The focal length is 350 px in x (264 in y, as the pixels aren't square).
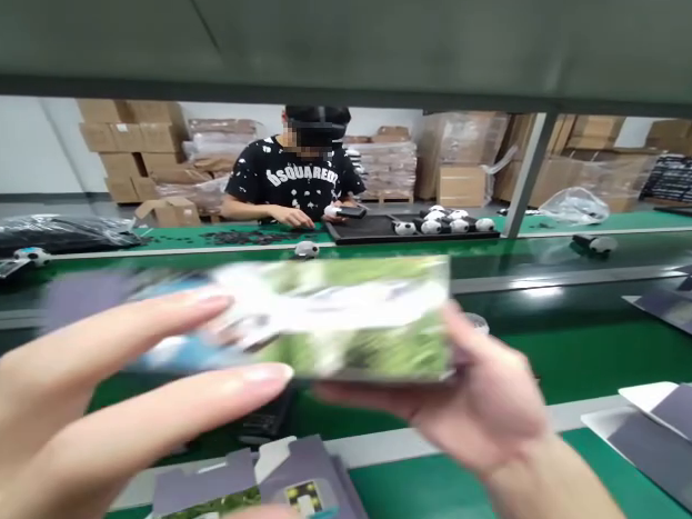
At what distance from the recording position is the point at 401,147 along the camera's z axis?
5.593 m

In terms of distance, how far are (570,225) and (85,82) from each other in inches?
68.80

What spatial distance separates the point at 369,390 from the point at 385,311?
73 mm

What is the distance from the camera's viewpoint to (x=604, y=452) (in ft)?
1.026

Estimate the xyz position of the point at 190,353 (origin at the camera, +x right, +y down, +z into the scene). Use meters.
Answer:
(-0.085, 0.068, 0.184)

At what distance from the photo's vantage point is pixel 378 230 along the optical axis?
1.260m

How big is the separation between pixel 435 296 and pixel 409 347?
1.41 inches

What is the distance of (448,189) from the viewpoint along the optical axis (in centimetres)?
580.8

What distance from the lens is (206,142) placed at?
6104mm

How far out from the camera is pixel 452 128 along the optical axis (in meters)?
5.714

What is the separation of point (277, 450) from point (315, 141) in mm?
1234

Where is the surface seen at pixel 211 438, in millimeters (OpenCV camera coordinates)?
(-136, 238, 321)

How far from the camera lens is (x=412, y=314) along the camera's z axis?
159 mm

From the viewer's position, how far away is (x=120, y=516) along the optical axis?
23.2cm

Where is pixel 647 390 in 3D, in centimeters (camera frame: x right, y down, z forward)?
(30.1, 17.2, 30.8)

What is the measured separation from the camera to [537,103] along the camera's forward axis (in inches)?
40.97
